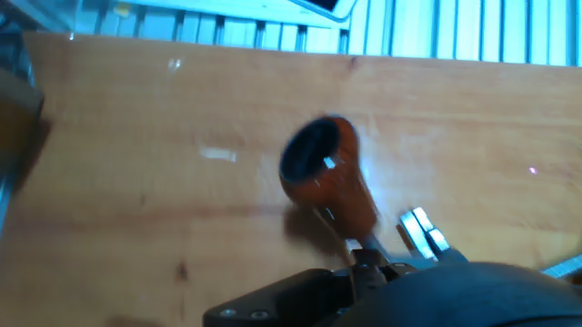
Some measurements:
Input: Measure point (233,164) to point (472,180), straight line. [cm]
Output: 26.7 centimetres
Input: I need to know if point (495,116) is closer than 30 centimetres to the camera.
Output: nope
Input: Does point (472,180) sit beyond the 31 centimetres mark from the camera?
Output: yep
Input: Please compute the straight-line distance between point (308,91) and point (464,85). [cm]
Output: 17.4 centimetres
